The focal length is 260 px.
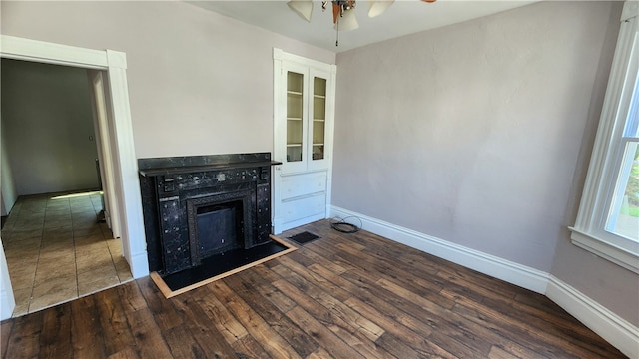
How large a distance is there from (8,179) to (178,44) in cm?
463

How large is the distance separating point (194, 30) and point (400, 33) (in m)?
2.19

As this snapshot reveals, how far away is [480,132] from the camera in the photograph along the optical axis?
261 cm

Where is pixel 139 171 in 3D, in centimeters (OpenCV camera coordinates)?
(-161, -8, 234)

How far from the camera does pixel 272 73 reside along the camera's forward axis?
3.17m

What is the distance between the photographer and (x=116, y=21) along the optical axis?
82.8 inches

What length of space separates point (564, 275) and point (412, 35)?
2.76 meters

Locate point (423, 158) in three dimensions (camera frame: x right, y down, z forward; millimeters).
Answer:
(1223, -252, 3070)

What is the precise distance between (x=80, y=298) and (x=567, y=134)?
4.23 metres

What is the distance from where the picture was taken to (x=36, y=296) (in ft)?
7.07

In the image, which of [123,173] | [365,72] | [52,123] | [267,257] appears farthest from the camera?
[52,123]

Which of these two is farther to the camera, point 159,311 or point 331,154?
point 331,154

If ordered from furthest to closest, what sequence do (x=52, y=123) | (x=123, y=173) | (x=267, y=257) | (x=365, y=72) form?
(x=52, y=123)
(x=365, y=72)
(x=267, y=257)
(x=123, y=173)

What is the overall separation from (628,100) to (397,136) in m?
1.87

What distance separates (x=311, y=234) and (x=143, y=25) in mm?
2846

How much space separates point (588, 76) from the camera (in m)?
2.02

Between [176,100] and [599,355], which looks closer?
[599,355]

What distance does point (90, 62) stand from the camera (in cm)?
203

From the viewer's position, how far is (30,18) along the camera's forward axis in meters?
1.79

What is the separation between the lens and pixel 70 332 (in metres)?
1.81

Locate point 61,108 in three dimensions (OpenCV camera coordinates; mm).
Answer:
(-5371, -1486, 5449)

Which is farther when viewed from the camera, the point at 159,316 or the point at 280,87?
the point at 280,87

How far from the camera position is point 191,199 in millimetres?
2619
